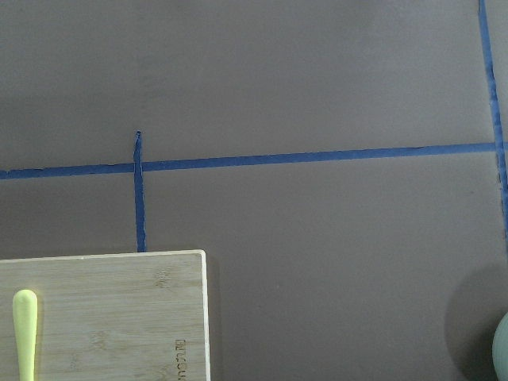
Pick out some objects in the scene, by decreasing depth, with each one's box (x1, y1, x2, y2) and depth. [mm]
wooden cutting board: [0, 250, 210, 381], 368 mm
light green bowl: [492, 314, 508, 381], 361 mm
yellow-green plastic utensil: [13, 290, 37, 381], 355 mm

